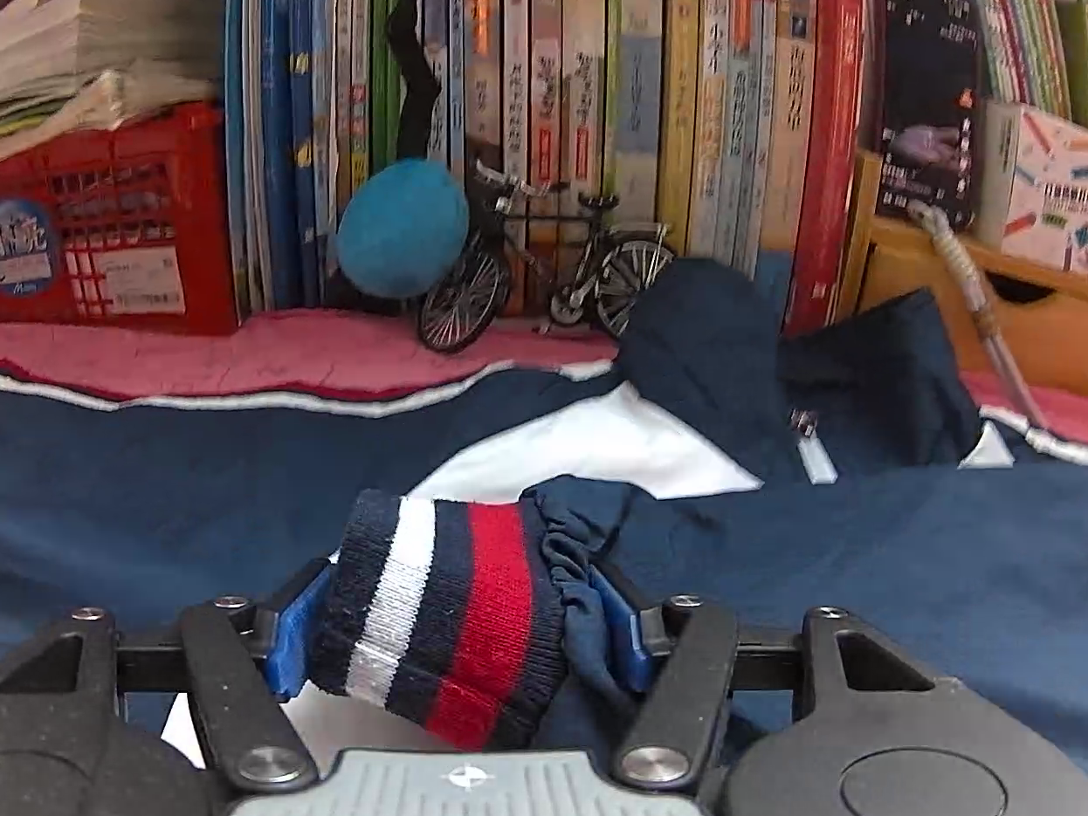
Prompt: Counting items across the picture from one side, which side, left or right, should you count from for the blue plush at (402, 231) to be counted before the toy bicycle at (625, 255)?
Response: Left

Prompt: If this photo were rotated 180 degrees, would the toy bicycle end up to the right or left of the blue plush?
Response: Left

